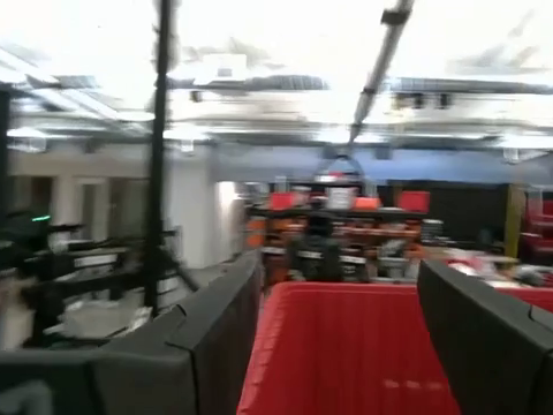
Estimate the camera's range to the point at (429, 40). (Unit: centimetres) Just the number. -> 307.7
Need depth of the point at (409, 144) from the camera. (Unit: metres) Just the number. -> 4.782
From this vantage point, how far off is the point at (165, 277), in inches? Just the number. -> 31.7
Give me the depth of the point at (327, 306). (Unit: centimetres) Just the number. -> 57.4
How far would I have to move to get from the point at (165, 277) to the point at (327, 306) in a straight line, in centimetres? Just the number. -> 39.0
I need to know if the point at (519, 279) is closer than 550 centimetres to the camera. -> yes
